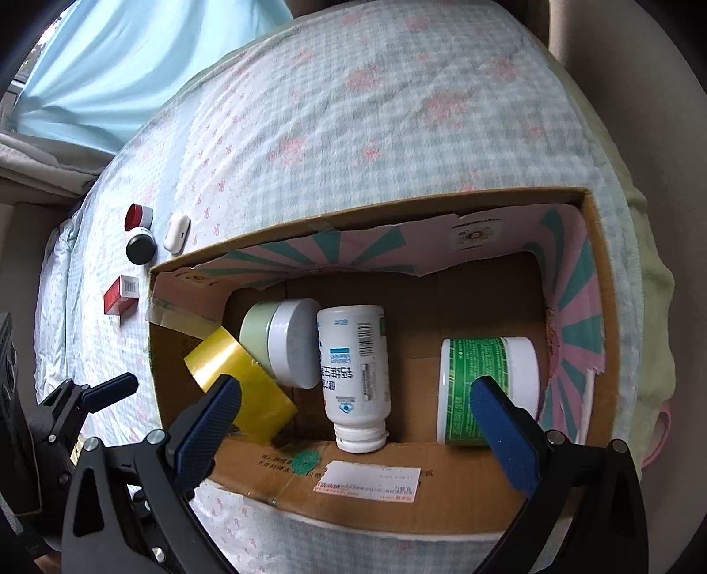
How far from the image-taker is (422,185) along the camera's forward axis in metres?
0.21

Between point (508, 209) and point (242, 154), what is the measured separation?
31.8cm

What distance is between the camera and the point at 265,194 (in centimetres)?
26.8

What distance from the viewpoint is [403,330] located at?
0.20 metres

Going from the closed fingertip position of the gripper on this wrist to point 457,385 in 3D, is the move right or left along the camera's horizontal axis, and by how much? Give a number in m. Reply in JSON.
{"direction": "right", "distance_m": 0.052}

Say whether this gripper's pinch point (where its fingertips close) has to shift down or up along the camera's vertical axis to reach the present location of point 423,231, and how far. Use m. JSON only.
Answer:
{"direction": "up", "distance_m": 0.072}

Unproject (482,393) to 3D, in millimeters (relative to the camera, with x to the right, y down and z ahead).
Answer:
(53, 38, 98)

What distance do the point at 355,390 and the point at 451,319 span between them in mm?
87

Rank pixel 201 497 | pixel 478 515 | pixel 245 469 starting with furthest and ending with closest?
1. pixel 201 497
2. pixel 245 469
3. pixel 478 515

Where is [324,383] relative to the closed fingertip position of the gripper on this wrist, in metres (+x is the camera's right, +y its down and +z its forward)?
(-0.022, 0.021, 0.053)

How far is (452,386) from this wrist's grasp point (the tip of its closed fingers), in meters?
0.05

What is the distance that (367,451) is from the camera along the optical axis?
17.5 cm

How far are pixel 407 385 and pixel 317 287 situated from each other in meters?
0.11

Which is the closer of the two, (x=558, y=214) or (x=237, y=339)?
(x=558, y=214)

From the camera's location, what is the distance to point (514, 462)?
0.219ft

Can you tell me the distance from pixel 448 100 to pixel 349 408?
0.29 meters

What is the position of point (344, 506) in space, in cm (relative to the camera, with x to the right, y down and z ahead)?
(-0.6, 12.1, 12.6)

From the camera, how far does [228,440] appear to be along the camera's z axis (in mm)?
220

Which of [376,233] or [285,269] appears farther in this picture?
[285,269]

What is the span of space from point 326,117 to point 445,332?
0.25m

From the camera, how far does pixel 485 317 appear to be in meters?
0.18

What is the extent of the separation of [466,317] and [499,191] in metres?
0.11

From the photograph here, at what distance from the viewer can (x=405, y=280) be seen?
206mm

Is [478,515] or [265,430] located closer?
[478,515]

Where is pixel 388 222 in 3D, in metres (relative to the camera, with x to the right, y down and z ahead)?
(0.016, -0.038, 0.126)

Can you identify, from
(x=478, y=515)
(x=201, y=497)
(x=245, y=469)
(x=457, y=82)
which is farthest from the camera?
(x=201, y=497)

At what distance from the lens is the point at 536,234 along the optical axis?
13.5cm
